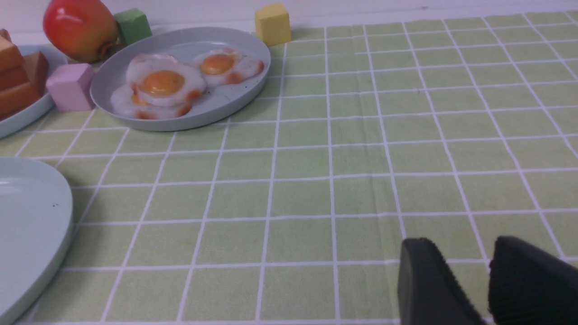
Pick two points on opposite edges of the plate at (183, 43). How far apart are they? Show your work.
Physical size ≈ 18.5 cm
Edge pixels: (91, 97), (270, 62)
Apparent size = sqrt((270 - 91)^2 + (97 - 62)^2) = 182 px
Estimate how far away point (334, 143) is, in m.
0.357
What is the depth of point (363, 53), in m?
0.468
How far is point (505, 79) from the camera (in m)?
0.409
